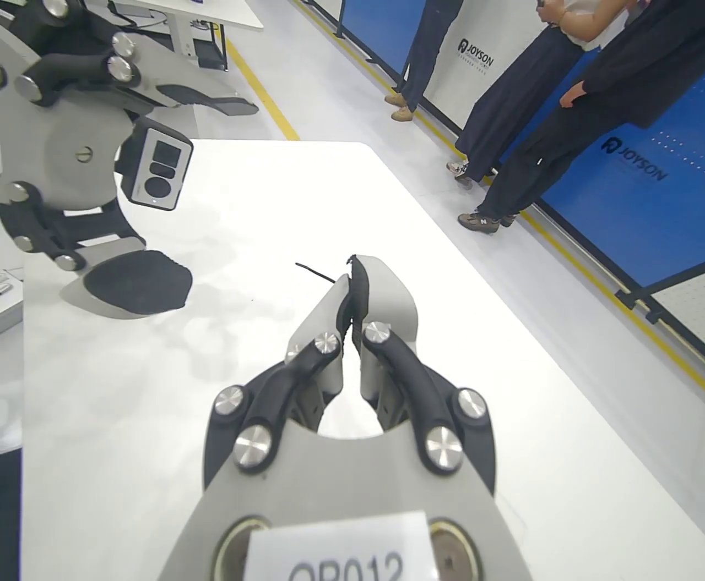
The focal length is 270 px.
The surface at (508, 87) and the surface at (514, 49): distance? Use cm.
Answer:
about 68.6 centimetres
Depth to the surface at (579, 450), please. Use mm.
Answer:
about 330 millimetres
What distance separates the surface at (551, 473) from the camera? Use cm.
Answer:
about 30.4 centimetres
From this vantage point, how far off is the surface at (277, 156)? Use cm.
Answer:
about 47.7 centimetres
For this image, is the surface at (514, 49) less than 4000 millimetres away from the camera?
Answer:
yes
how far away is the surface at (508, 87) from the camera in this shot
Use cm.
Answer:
about 149.7 centimetres
